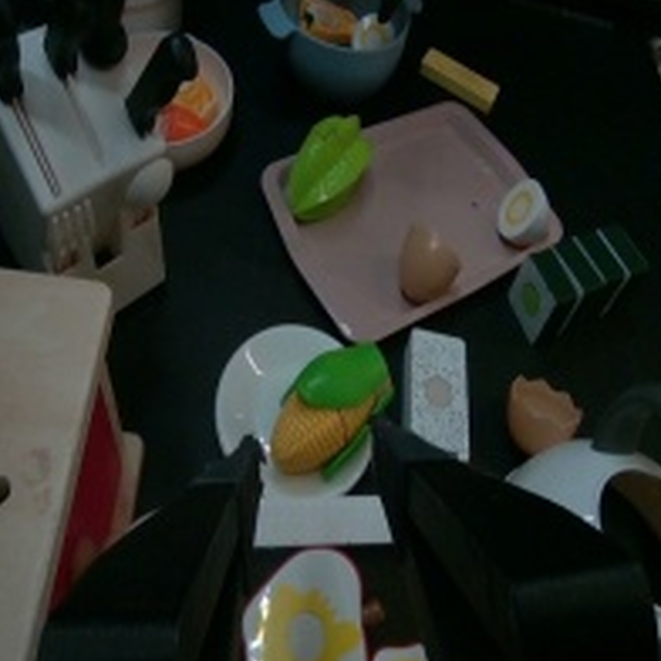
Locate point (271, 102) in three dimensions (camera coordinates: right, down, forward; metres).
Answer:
(-0.055, -0.158, 0.498)

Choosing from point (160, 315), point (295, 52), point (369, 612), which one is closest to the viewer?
point (369, 612)

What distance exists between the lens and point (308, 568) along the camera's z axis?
245 mm

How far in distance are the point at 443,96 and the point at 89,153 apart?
1.253 feet

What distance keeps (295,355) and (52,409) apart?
180mm

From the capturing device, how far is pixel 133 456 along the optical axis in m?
0.304

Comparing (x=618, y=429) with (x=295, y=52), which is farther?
(x=295, y=52)

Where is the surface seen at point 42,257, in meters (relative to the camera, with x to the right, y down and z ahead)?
(-0.162, -0.031, 0.292)

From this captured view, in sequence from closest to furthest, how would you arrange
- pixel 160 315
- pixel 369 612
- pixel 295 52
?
pixel 369 612, pixel 160 315, pixel 295 52

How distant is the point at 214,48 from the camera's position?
1.724ft

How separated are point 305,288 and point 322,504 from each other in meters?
0.139

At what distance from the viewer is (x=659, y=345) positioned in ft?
1.407

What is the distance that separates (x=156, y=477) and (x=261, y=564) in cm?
7.9

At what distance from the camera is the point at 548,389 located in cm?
35.7

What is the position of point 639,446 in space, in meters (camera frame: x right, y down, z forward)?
(0.153, 0.044, 0.265)

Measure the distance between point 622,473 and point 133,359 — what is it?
0.959ft

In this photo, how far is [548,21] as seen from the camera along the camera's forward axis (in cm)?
65.0

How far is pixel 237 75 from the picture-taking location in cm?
50.9

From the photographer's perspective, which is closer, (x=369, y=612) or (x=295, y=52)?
(x=369, y=612)

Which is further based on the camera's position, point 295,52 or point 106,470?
point 295,52

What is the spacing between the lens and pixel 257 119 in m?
0.484

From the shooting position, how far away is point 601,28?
0.658m

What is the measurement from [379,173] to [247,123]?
12.3 cm
